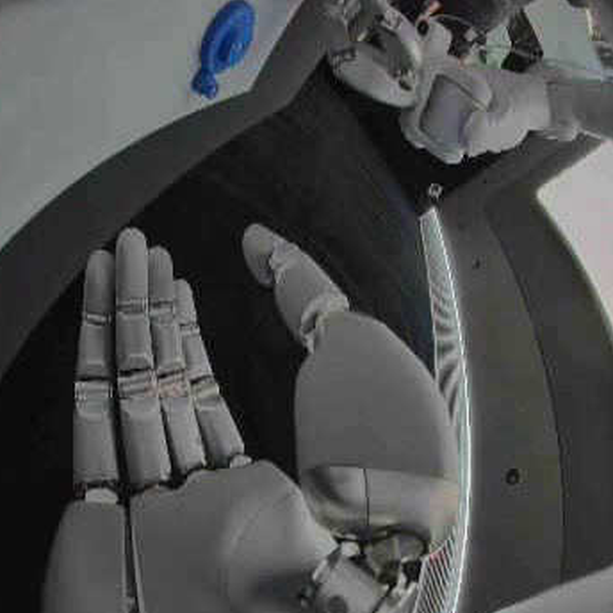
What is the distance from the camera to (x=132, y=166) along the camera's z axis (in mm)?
184

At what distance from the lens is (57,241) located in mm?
127

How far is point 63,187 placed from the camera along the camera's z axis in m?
0.098

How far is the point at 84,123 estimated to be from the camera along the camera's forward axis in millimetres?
87

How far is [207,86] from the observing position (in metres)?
0.171

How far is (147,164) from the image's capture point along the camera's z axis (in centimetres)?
20.7

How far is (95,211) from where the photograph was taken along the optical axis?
16.3 centimetres

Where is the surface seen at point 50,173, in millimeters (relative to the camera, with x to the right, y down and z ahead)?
(-146, -70, 81)

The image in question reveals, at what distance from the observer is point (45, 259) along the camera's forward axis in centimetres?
11.9

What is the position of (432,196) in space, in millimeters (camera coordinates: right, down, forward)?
(1606, -1087, 2782)

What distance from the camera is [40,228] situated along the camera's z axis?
99mm
